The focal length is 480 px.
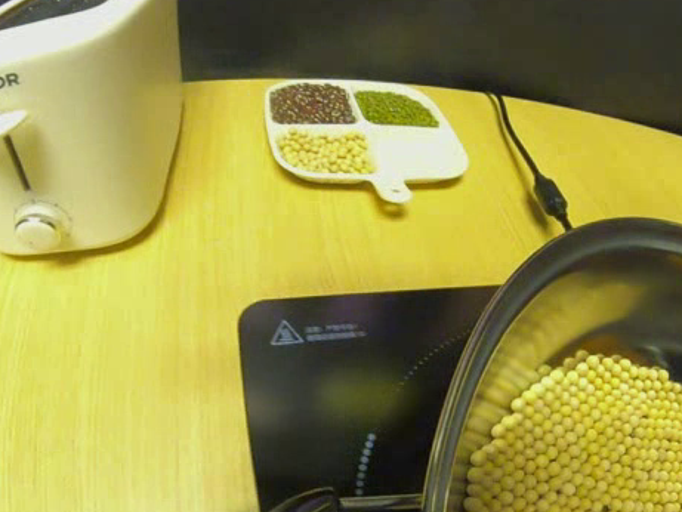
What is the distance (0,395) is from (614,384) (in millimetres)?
305

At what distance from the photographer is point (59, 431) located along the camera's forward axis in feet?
0.603

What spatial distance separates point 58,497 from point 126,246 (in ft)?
0.556

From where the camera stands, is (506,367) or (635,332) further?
(635,332)

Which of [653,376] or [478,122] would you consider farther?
[478,122]

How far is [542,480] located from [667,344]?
10.6cm

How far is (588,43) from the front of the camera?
418 mm

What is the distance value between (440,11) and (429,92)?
0.327 feet

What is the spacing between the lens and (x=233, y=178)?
325mm

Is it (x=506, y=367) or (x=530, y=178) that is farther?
(x=530, y=178)

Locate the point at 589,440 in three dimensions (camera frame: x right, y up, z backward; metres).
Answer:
(0.106, -0.084, -0.165)

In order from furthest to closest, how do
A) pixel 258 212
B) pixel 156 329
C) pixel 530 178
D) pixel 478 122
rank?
pixel 478 122 > pixel 530 178 > pixel 258 212 > pixel 156 329

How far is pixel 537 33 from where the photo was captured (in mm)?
409

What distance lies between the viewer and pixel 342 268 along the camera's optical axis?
0.284 m

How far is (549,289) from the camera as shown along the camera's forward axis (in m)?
0.143

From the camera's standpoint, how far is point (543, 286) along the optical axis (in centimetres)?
13.5

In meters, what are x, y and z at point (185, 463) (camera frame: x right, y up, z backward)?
(-0.072, -0.105, -0.186)

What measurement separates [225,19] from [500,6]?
253 millimetres

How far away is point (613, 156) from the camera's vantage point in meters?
0.448

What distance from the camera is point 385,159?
347mm

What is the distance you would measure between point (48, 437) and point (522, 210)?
35.8cm

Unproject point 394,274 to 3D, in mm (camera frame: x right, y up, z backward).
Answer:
(32, -12, -286)

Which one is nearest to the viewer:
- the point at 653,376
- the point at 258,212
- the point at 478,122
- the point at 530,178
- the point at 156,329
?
the point at 653,376
